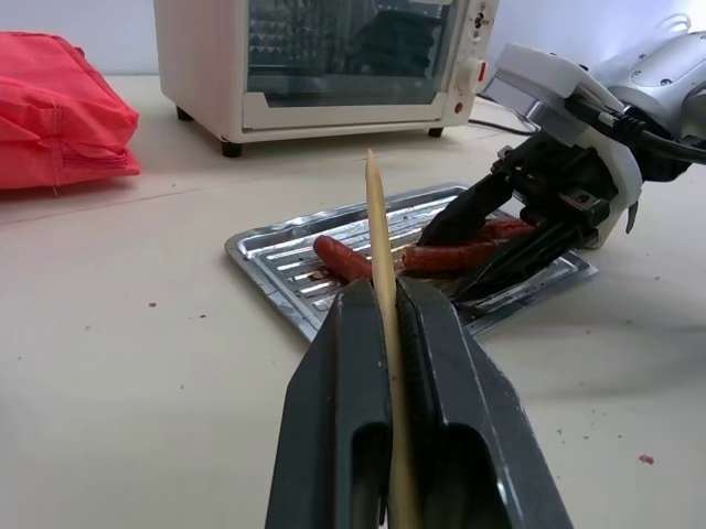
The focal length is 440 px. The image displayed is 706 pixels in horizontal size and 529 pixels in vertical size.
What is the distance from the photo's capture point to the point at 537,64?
7.95 inches

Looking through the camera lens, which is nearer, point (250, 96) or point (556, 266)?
point (556, 266)

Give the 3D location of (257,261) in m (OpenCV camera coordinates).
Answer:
(-0.057, -0.004, 0.264)

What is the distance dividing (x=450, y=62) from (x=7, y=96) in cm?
42.3

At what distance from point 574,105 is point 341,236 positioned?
0.162m

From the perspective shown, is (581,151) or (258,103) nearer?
(581,151)

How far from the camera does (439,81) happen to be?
499mm

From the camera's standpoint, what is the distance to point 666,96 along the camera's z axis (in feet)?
0.749

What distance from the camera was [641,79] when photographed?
236 millimetres

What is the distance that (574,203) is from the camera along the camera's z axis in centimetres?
24.4

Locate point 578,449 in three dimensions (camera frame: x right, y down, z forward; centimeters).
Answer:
(9.5, 7.5, 17.6)

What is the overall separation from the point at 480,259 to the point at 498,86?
0.102 m

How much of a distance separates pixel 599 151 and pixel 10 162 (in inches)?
14.02

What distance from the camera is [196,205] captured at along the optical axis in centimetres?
32.6

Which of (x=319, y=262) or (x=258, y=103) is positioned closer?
(x=319, y=262)

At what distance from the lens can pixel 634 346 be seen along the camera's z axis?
0.239 meters

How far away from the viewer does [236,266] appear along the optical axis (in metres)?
0.261

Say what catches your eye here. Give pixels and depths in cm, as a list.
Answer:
- tray [276,276]: 25.2 cm
